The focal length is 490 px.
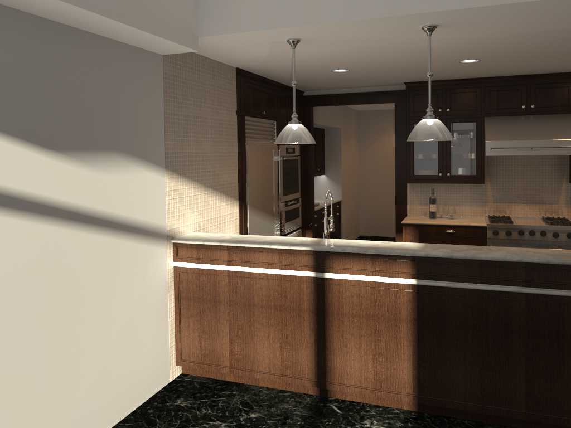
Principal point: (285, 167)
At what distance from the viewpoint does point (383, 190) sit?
32.9 ft

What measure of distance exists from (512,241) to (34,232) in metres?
4.77

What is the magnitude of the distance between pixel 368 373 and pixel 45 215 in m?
2.27

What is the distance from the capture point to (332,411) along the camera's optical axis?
10.9ft

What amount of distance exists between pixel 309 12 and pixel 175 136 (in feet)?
4.63

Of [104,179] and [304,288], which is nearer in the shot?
[104,179]

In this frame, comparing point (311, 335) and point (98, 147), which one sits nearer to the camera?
point (98, 147)

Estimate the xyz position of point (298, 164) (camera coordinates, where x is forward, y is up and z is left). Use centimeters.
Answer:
(663, 5, -18)

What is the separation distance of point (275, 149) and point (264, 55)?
1.74 metres

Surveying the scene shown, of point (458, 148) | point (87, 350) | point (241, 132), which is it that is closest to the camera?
point (87, 350)

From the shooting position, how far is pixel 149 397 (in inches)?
139

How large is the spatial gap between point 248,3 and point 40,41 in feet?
4.63

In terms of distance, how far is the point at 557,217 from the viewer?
571 centimetres

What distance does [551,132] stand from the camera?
5362mm

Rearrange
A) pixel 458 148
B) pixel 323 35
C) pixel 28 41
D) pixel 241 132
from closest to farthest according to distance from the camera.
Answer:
1. pixel 28 41
2. pixel 323 35
3. pixel 241 132
4. pixel 458 148

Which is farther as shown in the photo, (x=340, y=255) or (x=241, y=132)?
(x=241, y=132)

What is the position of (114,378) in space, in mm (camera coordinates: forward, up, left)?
(3175, -1359, 1102)

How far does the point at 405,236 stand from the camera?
19.2 ft

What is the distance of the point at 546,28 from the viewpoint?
3471 mm

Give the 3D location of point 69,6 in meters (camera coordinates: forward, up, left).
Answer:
(2.46, 0.81, 1.08)

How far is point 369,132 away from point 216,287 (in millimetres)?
6973

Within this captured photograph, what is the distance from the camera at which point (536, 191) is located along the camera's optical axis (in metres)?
5.90

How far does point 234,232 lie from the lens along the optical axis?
15.8 ft
